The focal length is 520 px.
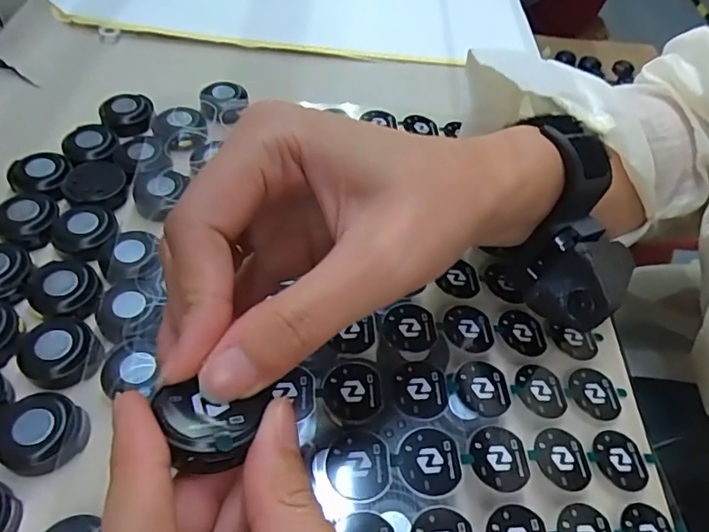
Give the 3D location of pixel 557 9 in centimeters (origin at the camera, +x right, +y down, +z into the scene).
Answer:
(36.5, -46.3, 94.4)

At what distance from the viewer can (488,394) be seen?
22.0cm

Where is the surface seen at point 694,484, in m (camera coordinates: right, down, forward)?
(0.179, 0.115, 0.276)

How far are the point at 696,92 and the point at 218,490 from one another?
0.29 metres

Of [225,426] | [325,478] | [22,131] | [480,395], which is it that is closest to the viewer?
[225,426]

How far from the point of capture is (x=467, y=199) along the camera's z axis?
0.549 feet

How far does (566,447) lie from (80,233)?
241 mm

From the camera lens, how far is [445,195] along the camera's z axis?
0.16 meters

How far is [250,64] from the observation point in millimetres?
382

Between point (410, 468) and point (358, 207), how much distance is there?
105 millimetres

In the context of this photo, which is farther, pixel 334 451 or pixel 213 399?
pixel 334 451

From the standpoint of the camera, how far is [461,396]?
219 mm

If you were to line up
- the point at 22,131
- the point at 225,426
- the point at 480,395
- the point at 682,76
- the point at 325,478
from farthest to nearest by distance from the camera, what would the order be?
the point at 22,131 > the point at 682,76 > the point at 480,395 > the point at 325,478 > the point at 225,426

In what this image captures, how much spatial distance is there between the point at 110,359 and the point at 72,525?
0.06 metres

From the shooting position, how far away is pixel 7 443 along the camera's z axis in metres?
0.20

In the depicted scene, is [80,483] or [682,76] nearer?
[80,483]

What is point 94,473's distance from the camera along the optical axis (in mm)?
201

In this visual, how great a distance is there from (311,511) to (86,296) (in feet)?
0.53

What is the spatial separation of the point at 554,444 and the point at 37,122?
13.52 inches

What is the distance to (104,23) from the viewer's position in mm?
371

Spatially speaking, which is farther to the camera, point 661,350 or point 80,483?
point 661,350

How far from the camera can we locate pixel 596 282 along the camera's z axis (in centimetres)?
20.3

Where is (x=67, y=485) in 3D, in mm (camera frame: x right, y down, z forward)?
(-108, 83, 198)
